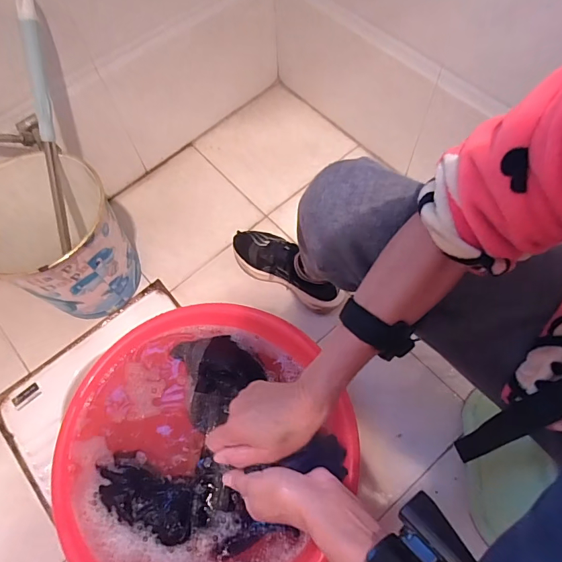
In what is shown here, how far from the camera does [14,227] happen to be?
0.799 m

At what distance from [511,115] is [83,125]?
84.6 cm

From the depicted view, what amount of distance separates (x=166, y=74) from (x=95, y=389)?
0.700 meters

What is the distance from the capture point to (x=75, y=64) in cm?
77.5

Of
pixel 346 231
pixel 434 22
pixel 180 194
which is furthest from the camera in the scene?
pixel 180 194

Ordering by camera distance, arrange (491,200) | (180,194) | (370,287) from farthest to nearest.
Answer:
(180,194), (370,287), (491,200)

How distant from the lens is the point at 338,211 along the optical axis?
40.5cm

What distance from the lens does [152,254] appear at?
0.963m

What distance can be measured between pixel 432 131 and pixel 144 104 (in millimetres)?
630

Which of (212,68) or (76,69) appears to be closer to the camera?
(76,69)

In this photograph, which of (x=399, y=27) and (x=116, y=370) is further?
(x=399, y=27)

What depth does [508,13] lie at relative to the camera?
24.47 inches

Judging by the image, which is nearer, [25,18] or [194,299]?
[25,18]

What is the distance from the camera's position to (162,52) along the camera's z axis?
902 mm

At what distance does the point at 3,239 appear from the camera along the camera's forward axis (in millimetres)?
786

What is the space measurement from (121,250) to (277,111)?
58.7 cm

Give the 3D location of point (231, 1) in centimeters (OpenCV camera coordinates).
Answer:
(-11.2, -62.7, 96.3)

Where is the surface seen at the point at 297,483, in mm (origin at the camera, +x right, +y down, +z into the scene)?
(14, 179, 351)

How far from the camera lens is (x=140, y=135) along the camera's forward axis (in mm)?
1000

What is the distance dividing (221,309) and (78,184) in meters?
0.392

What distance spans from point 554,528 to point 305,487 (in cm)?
24.9

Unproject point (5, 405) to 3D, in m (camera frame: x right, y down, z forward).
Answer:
(-0.564, 0.256, 0.819)

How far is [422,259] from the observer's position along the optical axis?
1.146 ft
